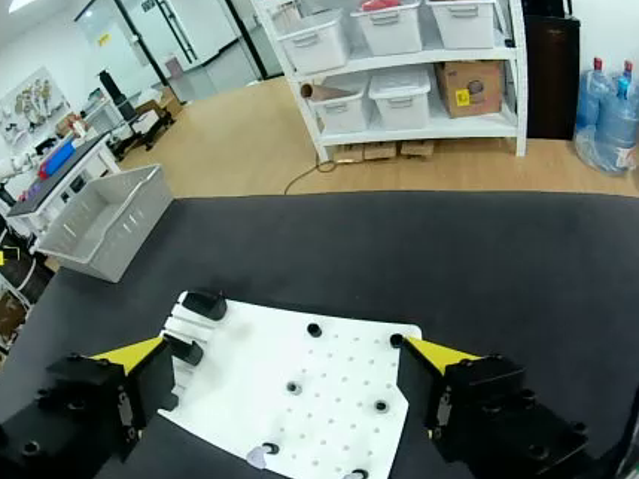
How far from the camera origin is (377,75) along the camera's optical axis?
152.4cm

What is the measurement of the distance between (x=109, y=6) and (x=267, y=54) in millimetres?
2599

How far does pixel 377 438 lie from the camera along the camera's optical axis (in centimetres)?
21.2

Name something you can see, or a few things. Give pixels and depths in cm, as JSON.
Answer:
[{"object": "board", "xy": [301, 399], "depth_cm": 25.4}]

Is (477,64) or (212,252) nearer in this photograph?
(212,252)

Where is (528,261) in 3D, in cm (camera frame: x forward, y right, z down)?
(27.1, 21.4, 2.3)

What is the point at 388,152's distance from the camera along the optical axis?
1647 mm

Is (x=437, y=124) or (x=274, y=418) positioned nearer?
(x=274, y=418)

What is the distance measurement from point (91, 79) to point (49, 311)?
4.94m

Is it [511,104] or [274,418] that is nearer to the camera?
[274,418]

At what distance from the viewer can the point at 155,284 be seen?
16.83 inches

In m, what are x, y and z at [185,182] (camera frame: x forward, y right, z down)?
(2.282, -1.043, -0.449)

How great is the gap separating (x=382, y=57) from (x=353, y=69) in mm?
152

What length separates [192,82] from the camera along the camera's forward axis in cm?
368.6

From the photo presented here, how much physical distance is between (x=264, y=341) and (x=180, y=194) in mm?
2162

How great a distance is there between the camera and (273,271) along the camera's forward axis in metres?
0.37

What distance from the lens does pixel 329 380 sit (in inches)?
10.21

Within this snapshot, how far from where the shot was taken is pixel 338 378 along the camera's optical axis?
258 mm
